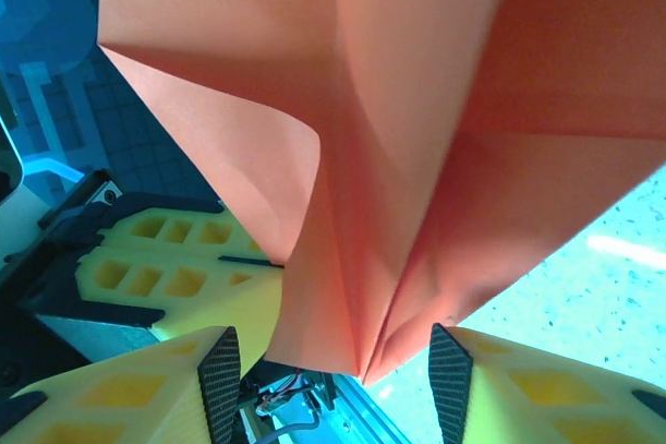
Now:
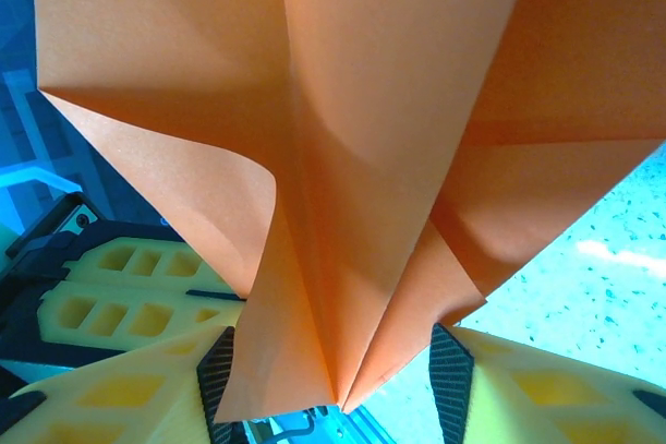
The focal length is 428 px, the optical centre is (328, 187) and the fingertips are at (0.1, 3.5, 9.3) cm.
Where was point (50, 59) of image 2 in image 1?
[111, 16]
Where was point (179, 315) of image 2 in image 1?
[213, 279]
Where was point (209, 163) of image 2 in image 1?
[255, 122]
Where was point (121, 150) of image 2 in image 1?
[171, 106]
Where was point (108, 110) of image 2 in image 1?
[163, 66]
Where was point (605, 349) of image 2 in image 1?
[626, 331]
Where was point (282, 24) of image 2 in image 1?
out of view
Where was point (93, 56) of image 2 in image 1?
[150, 14]
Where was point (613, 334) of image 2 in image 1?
[634, 315]
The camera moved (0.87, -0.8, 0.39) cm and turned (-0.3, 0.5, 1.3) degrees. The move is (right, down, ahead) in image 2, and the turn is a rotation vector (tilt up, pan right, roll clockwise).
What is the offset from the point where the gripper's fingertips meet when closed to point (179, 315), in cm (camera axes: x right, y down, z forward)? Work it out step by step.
Match in image 1: (213, 279)
Lens distortion: small
Without the rotation = (213, 279) rotated by (0.3, -0.5, -1.3) degrees = (211, 280)
Parallax in y = 280 - 315 = -35 px
Pixels from centre = 280 - 187 = 93 px
Depth = (focal length * move down - pixels from centre * move ahead) / parallax = (428 * (-0.8) - 93 * 0.39) / (-35) = (-342.4 - 36.27) / (-35) = -378.67 / (-35) = 10.8 cm
Right of the camera = (x - centre x) * depth / focal length = (179 - 328) * 10.8 / 428 = -3.8 cm
Down from the camera = (y - centre y) * depth / focal length = (315 - 187) * 10.8 / 428 = 3.2 cm
From the fingertips = (right, down, depth) - fingertips = (-3.8, 3.2, 10.8) - (0.1, 3.5, 9.3) = (-3.9, -0.3, 1.5) cm
Would the fingertips close on that exact spot? maybe
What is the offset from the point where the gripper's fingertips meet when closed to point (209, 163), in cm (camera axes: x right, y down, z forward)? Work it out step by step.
Match in image 1: (255, 122)
Lens distortion: small
Without the rotation = (255, 122) rotated by (0.3, -0.5, -1.3) degrees = (250, 121)
Parallax in y = 121 - 163 = -42 px
Pixels from centre = 121 - 187 = -66 px
Depth = (focal length * move down - pixels from centre * move ahead) / parallax = (428 * (-0.8) - (-66) * 0.39) / (-42) = (-342.4 - (-25.74)) / (-42) = -316.66 / (-42) = 7.5 cm
Right of the camera = (x - centre x) * depth / focal length = (209 - 328) * 7.5 / 428 = -2.1 cm
Down from the camera = (y - centre y) * depth / focal length = (163 - 187) * 7.5 / 428 = -0.4 cm
From the fingertips = (right, down, depth) - fingertips = (-2.1, -0.4, 7.5) - (0.1, 3.5, 9.3) = (-2.2, -3.9, -1.8) cm
Would the fingertips close on that exact spot? no
